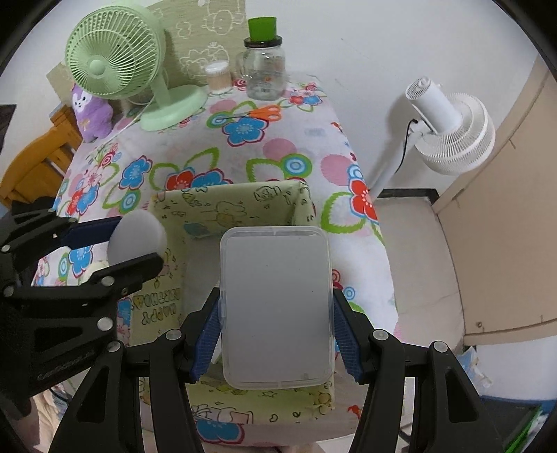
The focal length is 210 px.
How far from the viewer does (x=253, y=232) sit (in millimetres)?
110

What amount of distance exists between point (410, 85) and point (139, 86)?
638 mm

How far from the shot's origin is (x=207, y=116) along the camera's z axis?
0.373m

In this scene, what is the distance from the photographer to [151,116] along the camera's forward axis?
0.366 m

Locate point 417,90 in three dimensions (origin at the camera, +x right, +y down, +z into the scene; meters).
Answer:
(0.355, -0.371, 0.354)

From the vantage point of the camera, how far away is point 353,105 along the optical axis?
54.6 centimetres

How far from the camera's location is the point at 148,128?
1.213 feet

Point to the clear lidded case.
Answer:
[276,307]

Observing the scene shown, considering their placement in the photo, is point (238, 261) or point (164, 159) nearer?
point (238, 261)

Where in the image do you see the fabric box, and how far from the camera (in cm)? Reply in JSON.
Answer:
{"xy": [229, 206], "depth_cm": 19.9}

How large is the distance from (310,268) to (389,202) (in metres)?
1.201

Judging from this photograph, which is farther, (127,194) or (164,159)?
(164,159)

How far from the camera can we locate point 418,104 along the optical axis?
366mm

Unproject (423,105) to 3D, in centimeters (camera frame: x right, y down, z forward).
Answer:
(36.0, -32.8, 35.8)

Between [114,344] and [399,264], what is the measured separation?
1150 mm

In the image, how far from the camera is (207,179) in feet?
1.006

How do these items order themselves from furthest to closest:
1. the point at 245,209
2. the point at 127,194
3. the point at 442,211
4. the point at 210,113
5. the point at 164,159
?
the point at 442,211
the point at 210,113
the point at 164,159
the point at 127,194
the point at 245,209

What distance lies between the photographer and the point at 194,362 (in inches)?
2.56

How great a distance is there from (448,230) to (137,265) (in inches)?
55.39
